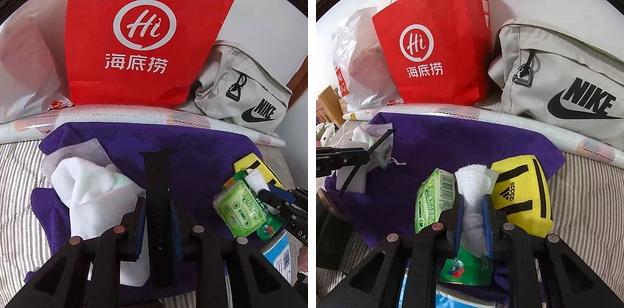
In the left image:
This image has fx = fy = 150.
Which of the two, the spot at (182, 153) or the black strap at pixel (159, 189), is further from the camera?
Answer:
the spot at (182, 153)
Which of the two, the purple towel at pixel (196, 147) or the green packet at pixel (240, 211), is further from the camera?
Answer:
the purple towel
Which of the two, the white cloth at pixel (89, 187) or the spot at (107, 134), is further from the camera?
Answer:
the spot at (107, 134)
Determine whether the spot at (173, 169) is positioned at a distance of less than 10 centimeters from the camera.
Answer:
nope
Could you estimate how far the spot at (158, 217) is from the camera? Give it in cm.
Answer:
11.3 centimeters
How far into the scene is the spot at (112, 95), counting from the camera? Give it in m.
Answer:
0.234 meters
